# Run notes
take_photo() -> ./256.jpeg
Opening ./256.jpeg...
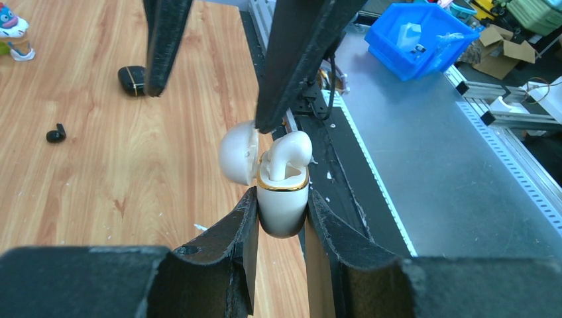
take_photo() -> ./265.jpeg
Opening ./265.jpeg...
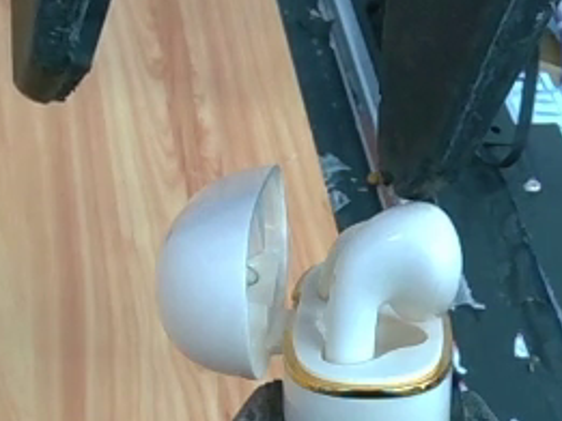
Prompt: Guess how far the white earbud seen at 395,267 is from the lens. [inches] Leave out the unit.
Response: 4.5

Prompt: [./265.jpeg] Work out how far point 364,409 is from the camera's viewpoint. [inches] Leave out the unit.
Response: 4.4

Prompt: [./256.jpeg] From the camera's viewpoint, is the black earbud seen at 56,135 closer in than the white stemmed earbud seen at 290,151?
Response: No.

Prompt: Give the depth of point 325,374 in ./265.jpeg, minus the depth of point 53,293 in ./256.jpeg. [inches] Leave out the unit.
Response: 3.2

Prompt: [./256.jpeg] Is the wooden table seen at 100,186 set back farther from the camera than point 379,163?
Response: No.

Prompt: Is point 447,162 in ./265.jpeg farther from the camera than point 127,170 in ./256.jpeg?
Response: No.

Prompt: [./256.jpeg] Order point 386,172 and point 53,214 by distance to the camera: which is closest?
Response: point 53,214

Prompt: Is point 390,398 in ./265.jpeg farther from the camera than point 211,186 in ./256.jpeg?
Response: No.

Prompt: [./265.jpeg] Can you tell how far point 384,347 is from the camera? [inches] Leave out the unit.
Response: 4.5

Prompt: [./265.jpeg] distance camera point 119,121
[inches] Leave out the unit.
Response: 18.5

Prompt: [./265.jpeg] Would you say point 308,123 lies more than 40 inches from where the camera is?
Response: No.

